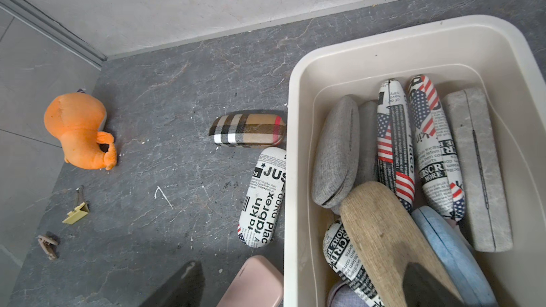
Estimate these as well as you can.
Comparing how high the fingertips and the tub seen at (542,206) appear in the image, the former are lower.
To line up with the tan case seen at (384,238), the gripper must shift right.
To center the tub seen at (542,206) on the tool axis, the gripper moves 20 centimeters right and 4 centimeters down.
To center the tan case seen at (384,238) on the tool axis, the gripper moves 7 centimeters right and 7 centimeters down.
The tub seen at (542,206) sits 22 centimeters from the gripper's fingertips.
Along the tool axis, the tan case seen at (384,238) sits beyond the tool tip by 8 centimeters.
